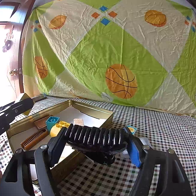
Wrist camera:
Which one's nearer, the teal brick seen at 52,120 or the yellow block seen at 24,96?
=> The yellow block.
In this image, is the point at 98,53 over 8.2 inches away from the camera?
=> Yes.
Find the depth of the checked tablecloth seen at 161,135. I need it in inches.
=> 9.3 inches.
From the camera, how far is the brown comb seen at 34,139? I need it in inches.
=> 6.8 inches.
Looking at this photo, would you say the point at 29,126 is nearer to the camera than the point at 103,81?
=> Yes.
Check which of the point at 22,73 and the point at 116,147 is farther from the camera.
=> The point at 22,73.
